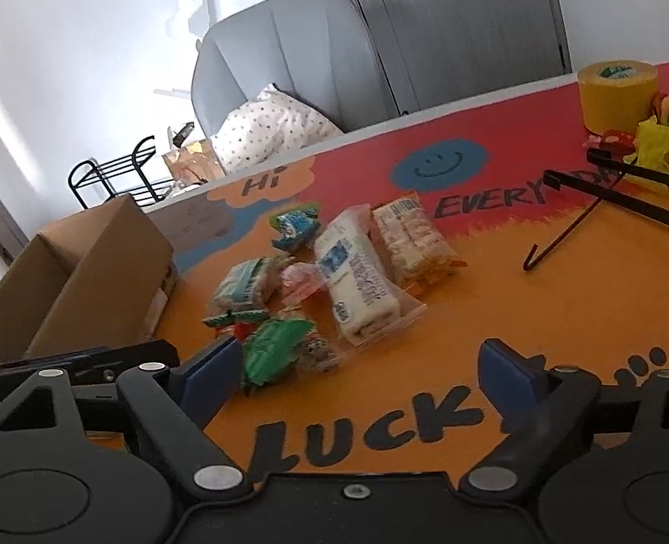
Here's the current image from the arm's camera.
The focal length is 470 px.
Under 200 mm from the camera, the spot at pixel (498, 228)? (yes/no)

no

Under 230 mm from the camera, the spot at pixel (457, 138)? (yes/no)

no

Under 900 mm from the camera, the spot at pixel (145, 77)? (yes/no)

no

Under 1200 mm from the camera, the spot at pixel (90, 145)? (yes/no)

no

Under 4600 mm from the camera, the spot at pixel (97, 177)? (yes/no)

yes

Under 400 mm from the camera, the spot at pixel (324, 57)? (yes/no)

no

